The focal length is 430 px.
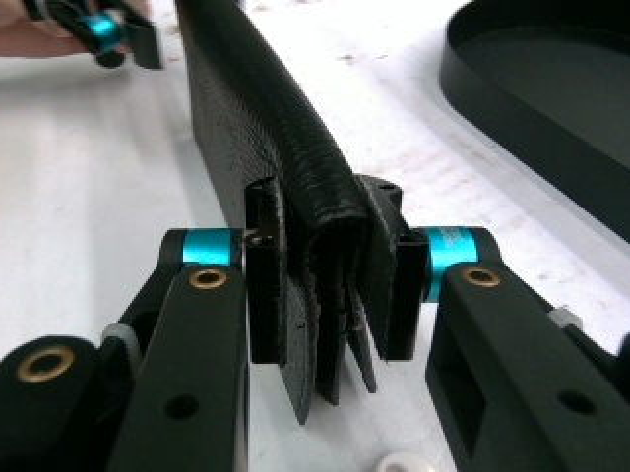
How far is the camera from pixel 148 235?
0.682 feet

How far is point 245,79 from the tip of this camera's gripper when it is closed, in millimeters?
66

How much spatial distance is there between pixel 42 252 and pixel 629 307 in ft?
0.850

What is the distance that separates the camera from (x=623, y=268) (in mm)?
185

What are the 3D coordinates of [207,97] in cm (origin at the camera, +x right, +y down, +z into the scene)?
(-4.7, -6.1, 18.5)

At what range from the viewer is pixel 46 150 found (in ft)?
0.851

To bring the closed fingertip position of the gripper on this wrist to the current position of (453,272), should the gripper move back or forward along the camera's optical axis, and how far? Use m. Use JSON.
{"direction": "back", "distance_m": 0.035}

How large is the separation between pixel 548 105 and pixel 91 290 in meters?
0.272

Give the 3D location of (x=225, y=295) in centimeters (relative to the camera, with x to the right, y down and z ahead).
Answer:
(-1.4, 1.0, 6.8)

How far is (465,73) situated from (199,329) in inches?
9.22

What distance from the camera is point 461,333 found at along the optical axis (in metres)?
0.068

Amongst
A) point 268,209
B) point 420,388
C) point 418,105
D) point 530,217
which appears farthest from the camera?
point 418,105

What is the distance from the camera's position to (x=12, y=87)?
316 mm

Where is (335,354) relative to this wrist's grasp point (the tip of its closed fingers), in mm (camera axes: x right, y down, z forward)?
(5, 26, 3)

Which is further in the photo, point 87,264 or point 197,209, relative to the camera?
point 197,209

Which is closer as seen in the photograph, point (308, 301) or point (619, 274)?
point (308, 301)

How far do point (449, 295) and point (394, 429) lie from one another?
0.090m

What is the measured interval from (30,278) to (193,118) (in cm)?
11.8

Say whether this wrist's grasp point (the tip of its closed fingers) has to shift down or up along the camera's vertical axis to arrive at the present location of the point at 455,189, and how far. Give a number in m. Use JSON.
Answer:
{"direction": "up", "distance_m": 0.030}

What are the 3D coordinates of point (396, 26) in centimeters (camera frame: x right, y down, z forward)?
(6.5, -16.8, 34.5)

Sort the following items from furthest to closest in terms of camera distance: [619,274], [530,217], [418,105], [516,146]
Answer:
[418,105] > [516,146] > [530,217] > [619,274]

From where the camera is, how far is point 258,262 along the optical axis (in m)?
0.082

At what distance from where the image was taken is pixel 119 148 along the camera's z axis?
256mm

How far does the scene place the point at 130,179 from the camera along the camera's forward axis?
0.236 m

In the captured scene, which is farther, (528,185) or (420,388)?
(528,185)

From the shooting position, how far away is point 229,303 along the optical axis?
0.217 ft

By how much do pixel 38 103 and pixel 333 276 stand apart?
30.3cm
